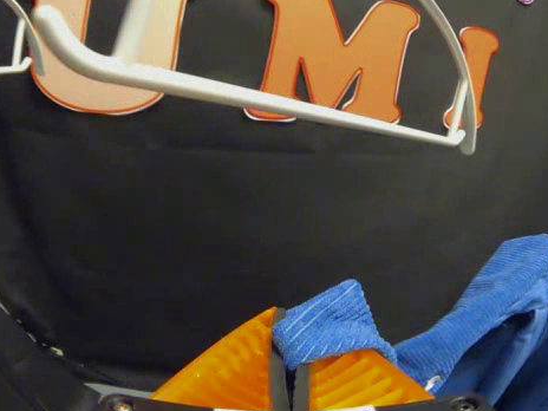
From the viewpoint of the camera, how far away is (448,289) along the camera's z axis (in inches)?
46.66

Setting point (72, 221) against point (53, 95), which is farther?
point (72, 221)

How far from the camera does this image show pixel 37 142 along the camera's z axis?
64.1 cm

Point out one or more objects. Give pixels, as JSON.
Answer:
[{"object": "blue cloth", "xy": [484, 317]}, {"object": "white hangers", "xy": [155, 40]}]

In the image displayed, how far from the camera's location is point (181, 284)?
2.953 feet

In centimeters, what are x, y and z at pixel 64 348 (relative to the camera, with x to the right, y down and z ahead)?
(-60.6, 51.7, 91.8)

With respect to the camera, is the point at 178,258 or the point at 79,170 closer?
the point at 79,170

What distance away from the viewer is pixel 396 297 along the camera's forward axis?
1.121 m

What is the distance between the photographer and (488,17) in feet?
2.291

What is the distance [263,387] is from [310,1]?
0.721 metres

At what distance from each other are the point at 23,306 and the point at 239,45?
0.910 m

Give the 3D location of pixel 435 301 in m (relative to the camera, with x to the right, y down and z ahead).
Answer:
(0.545, 0.408, 1.206)

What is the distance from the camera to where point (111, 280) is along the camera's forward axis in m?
0.850

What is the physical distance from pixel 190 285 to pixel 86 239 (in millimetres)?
279

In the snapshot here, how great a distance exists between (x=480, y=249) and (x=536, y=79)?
604 mm

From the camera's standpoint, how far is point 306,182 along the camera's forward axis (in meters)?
0.824

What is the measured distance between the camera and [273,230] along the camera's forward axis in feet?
2.852

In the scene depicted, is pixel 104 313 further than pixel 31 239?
Yes
